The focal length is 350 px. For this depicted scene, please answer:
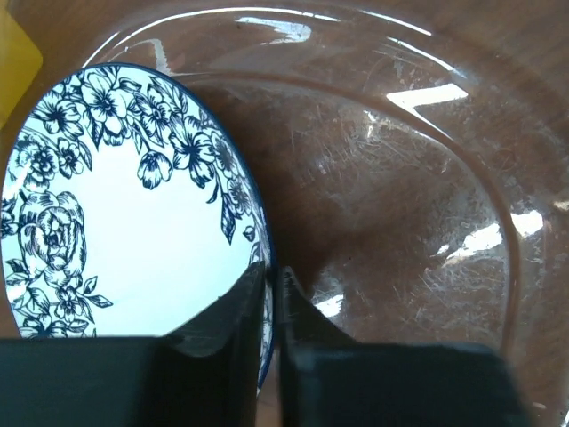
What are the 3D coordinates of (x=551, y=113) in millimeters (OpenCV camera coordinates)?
(114, -45, 150)

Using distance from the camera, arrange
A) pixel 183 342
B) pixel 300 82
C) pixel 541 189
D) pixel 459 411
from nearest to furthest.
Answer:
pixel 459 411 < pixel 183 342 < pixel 541 189 < pixel 300 82

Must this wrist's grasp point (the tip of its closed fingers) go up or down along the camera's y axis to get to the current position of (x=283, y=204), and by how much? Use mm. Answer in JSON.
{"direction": "up", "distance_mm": 31}

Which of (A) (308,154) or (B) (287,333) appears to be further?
(A) (308,154)

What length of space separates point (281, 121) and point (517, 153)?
11.5cm

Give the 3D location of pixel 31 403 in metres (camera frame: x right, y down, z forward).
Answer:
(-0.023, 0.016, 0.030)

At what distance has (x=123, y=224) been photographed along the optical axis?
21.2cm

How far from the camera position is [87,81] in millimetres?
187

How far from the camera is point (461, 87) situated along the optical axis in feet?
0.52

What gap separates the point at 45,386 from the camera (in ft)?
0.10

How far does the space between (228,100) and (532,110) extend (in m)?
0.15

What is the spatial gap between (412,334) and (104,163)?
201 mm

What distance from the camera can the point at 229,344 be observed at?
0.07 meters

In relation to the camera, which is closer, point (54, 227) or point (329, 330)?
point (329, 330)

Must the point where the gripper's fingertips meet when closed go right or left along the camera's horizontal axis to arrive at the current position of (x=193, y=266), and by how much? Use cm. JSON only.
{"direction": "left", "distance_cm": 4.8}

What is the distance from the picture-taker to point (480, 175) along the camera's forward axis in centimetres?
16.1

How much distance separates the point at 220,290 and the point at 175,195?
0.196 feet

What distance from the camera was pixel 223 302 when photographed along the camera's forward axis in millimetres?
100

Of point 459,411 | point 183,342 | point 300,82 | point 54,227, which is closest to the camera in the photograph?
point 459,411

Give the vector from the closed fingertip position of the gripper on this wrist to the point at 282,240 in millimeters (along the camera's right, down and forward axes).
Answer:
(4, -11, 47)

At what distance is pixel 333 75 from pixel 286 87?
25 mm

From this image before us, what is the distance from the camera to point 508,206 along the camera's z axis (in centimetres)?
16.0

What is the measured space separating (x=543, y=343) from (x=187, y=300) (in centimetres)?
18.8

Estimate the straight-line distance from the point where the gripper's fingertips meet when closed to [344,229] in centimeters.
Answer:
5.4

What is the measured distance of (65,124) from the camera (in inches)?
8.01

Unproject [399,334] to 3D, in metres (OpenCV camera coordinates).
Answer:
(0.058, 0.062, 0.183)
